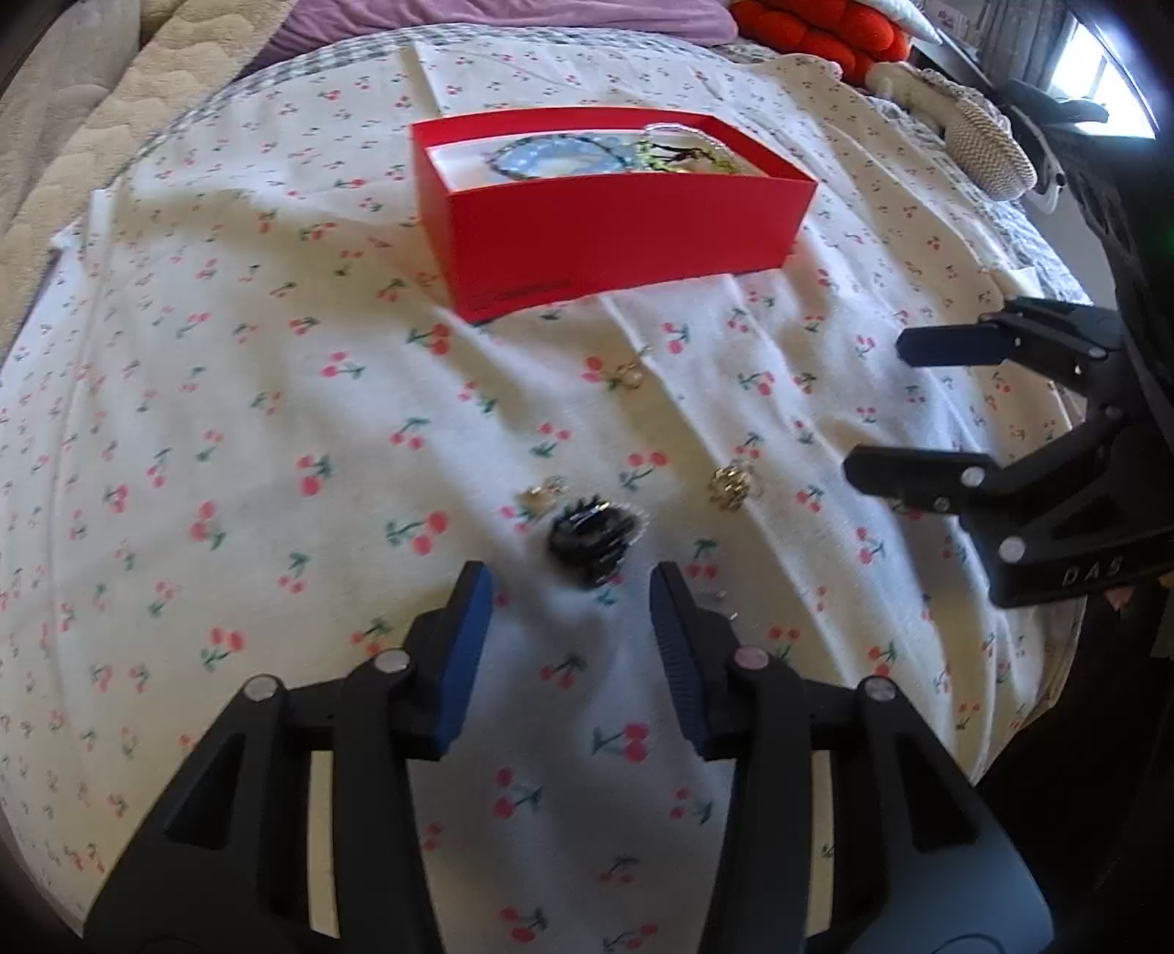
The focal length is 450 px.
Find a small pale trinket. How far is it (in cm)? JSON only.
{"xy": [547, 494], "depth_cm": 14.1}
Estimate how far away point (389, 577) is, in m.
0.12
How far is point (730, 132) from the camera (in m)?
0.20
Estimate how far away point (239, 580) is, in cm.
11.2
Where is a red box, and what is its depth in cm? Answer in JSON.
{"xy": [617, 235], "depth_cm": 15.9}
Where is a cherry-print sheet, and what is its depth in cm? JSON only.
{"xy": [221, 441], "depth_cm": 13.1}
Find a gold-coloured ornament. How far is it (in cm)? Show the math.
Location: (731, 486)
Edges: (719, 505), (742, 464)
Size in pixels = sqrt((742 - 719)^2 + (505 - 464)^2) = 47 px
Real size: about 1.6 cm
Depth = focal length * real size / size in pixels = 450 * 1.6 / 47 = 15.3 cm
